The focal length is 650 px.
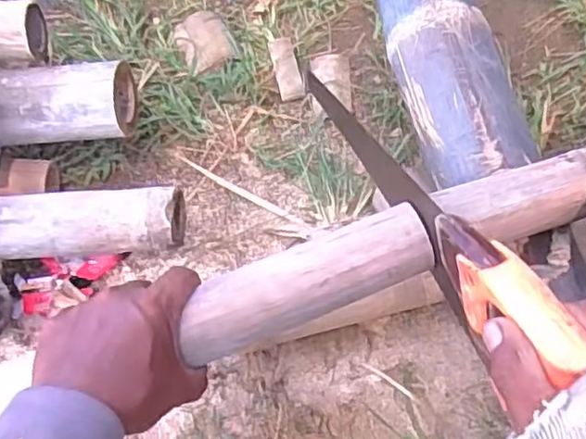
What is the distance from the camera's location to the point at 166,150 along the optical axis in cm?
80.7

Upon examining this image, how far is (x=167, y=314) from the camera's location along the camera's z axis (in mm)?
434

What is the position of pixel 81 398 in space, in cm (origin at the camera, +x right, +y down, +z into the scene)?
(-12.0, 10.2, 37.6)

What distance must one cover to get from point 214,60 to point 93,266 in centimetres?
31.6

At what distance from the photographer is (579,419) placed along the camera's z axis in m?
0.289

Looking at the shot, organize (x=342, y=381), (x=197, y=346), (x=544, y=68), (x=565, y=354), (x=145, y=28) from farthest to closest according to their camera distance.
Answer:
(x=145, y=28)
(x=544, y=68)
(x=342, y=381)
(x=197, y=346)
(x=565, y=354)

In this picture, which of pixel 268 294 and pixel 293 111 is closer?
pixel 268 294

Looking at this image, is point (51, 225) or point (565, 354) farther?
point (51, 225)

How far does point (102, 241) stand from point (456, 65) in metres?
0.364

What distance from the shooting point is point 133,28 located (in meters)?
0.896

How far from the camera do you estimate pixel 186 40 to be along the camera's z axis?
879 mm

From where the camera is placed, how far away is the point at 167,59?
2.841 feet

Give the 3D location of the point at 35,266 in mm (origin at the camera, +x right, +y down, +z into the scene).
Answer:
(-283, 52, 734)

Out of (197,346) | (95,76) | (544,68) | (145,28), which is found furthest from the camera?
(145,28)

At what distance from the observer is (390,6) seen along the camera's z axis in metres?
0.639

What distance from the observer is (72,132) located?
0.677 meters

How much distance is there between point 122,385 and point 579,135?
587 millimetres

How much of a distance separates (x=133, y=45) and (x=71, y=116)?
0.248 meters

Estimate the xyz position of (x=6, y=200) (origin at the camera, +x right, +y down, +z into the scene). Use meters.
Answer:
(-0.269, -0.018, 0.631)

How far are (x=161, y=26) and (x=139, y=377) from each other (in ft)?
2.030

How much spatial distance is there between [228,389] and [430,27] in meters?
0.382

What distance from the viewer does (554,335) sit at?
0.312 m

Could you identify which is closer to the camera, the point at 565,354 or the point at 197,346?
the point at 565,354
